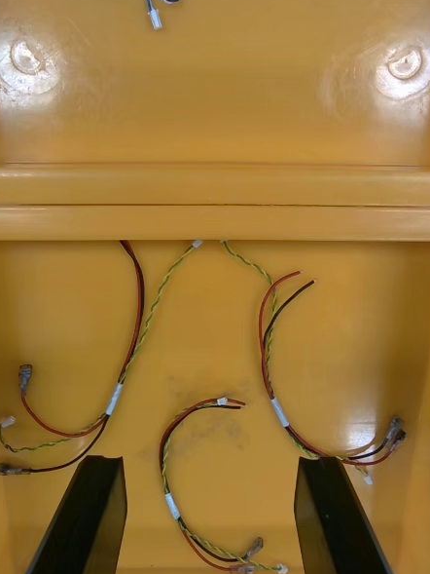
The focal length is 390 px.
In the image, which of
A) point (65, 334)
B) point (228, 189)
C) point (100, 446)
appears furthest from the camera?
point (100, 446)

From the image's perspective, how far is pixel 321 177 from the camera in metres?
0.16

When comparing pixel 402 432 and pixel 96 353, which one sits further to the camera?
pixel 402 432

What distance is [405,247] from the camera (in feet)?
0.78

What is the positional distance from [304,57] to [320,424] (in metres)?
0.23

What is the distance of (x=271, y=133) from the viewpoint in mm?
216

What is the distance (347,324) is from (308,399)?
5.9 centimetres

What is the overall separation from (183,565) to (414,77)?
37.1 centimetres

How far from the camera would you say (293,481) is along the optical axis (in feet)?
0.93

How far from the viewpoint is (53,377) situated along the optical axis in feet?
0.83

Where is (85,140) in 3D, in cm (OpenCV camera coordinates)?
(-7.3, -8.3, 21.5)

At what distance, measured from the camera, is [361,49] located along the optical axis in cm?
20.5

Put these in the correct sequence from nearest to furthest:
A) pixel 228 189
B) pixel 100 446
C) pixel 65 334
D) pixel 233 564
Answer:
pixel 228 189
pixel 65 334
pixel 100 446
pixel 233 564

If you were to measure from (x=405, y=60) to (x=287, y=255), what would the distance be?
12.4 centimetres

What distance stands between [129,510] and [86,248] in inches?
7.71

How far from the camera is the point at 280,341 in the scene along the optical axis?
25.2 cm

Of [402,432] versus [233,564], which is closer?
[402,432]

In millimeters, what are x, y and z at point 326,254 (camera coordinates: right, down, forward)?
(69, -20, 237)

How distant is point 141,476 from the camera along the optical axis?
10.88 inches

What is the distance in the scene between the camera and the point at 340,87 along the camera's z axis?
21.0 centimetres

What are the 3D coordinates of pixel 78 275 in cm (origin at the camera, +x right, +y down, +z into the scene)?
(-8.4, -0.7, 23.6)

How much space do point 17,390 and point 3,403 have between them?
0.01 metres

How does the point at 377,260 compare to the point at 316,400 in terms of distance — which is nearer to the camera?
the point at 377,260
